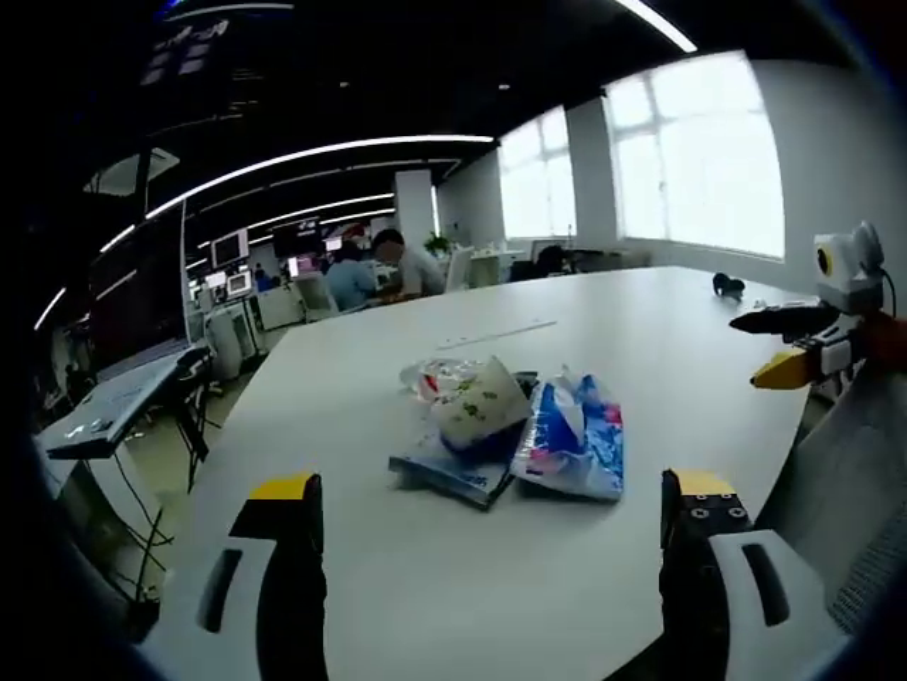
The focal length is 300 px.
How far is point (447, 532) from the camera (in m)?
0.210
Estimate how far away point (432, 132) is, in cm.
362.2
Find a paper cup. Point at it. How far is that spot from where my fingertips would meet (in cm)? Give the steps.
Where the fingertips would meet: pixel (477, 465), depth ≈ 12.4 cm
Paper cup: pixel (492, 403), depth ≈ 26.1 cm
Ahead = object depth - fingertip depth = 26.1 - 12.4 = 13.7 cm
Right of the fingertips ≈ 1.1 cm
Down from the fingertips ≈ -0.3 cm
Distance = √(ahead² + right² + down²) = √(13.7² + 1.1² + (-0.3)²) = 13.7 cm
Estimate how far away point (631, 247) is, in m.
2.622
